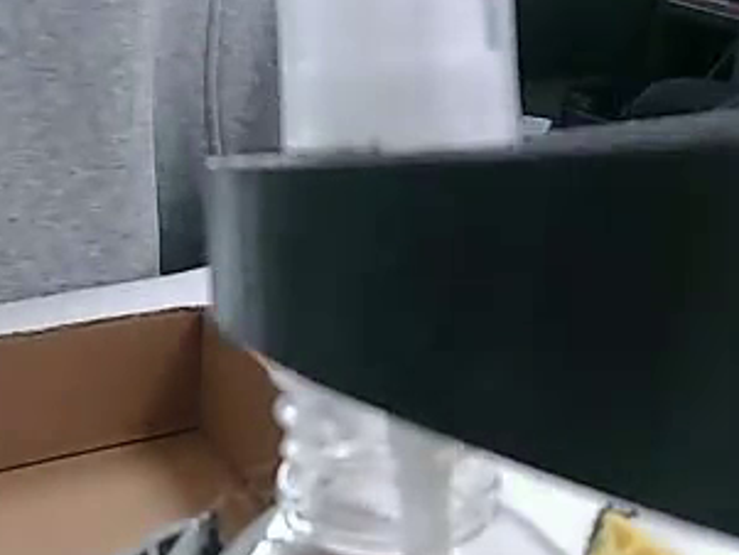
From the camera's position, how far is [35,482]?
1.402 feet

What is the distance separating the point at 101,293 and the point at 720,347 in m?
0.530

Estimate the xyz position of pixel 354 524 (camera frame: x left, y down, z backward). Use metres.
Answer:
(0.001, 0.023, -0.100)

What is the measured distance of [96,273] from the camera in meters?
0.568

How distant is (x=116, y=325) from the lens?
43.3 centimetres

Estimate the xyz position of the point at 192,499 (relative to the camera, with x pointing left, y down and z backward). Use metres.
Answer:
(0.068, 0.086, -0.423)

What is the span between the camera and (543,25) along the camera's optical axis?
249.5cm

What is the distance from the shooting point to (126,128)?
546mm

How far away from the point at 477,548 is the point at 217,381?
13.89 inches

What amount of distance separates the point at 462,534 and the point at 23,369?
0.349m

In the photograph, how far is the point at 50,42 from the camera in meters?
0.512

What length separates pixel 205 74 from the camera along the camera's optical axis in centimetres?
56.2

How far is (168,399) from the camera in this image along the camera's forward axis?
455mm

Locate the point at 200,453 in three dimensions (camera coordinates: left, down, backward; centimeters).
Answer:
(6.9, 7.2, -44.9)

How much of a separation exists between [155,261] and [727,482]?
0.539 m

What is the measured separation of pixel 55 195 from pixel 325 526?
46.9 cm

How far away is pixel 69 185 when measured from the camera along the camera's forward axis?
542 mm
